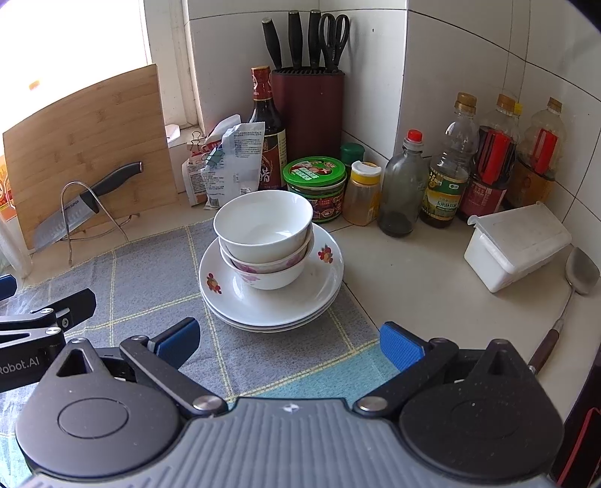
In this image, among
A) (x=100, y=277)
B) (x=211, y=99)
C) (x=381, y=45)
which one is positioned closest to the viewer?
(x=381, y=45)

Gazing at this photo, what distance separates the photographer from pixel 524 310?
320 millimetres

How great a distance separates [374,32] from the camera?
1.002 ft

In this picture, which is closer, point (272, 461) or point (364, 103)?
point (272, 461)

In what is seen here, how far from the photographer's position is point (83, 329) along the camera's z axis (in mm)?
326

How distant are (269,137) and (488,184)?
387 mm

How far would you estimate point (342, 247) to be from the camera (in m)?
0.426

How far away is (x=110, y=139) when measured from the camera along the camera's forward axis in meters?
0.369

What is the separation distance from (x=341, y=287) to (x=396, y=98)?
284 millimetres

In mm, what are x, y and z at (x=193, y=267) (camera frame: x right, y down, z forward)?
(-147, 18, 406)

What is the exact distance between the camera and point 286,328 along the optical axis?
0.293 metres

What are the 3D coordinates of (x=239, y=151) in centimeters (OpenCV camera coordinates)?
(-8.6, -17.4, 44.1)

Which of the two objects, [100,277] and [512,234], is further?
[100,277]

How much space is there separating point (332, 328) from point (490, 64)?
516 millimetres

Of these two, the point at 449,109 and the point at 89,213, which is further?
the point at 89,213

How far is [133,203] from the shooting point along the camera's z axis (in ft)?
1.384

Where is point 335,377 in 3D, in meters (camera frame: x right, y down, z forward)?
(0.049, 0.135, 0.285)

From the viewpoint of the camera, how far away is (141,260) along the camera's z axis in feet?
1.382

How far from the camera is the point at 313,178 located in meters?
0.417

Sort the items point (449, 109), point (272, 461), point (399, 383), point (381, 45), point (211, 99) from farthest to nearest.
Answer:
point (211, 99) → point (449, 109) → point (381, 45) → point (399, 383) → point (272, 461)

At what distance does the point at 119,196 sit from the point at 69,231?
0.131m

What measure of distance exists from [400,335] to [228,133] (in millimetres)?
419

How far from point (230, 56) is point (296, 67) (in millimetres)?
125
